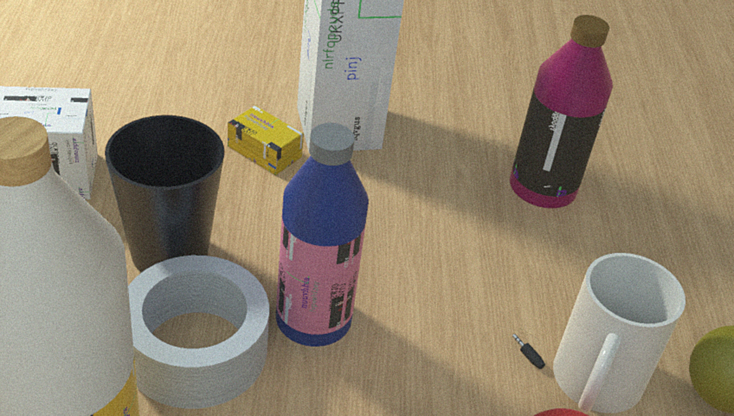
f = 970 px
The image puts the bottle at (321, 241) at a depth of 68.1 centimetres.
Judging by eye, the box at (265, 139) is 89.2 centimetres from the camera.
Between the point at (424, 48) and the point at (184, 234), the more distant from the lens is the point at (424, 48).
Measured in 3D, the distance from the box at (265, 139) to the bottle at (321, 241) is 23.5 centimetres.
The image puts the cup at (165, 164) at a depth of 79.7 centimetres.
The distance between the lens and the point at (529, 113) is 87.2 centimetres.
